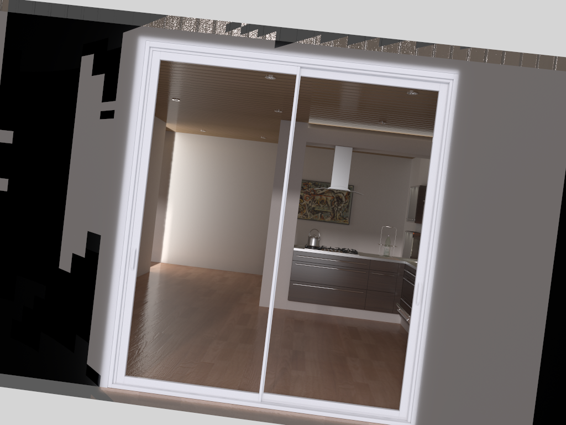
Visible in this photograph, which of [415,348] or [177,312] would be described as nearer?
[415,348]

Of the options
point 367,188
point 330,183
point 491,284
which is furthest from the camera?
point 367,188

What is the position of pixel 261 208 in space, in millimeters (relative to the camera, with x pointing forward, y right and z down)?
(10013, -446, -85)

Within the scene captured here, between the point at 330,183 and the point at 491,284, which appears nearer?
the point at 491,284

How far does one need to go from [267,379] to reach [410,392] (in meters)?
1.24

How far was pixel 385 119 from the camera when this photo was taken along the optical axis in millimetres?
6110

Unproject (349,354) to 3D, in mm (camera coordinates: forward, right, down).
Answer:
(5223, 704, 1517)

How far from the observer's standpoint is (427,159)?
8028mm

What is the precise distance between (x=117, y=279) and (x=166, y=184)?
661cm

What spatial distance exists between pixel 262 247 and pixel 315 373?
559 cm

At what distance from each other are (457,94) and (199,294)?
199 inches

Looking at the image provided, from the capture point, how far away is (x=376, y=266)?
6.94 m

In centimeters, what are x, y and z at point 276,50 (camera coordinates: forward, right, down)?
(358, -5, -119)

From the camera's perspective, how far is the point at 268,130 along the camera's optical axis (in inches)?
327

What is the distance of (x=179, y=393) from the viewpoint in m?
3.66

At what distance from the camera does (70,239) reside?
3663mm

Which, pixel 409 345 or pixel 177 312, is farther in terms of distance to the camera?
pixel 177 312

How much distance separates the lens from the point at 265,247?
32.9ft

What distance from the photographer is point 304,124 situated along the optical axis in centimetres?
702

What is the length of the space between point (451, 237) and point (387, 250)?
3749mm

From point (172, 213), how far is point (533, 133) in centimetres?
774

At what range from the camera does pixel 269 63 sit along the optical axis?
3616 mm

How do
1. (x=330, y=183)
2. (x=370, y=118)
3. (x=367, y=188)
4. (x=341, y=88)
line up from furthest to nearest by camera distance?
(x=367, y=188)
(x=330, y=183)
(x=370, y=118)
(x=341, y=88)
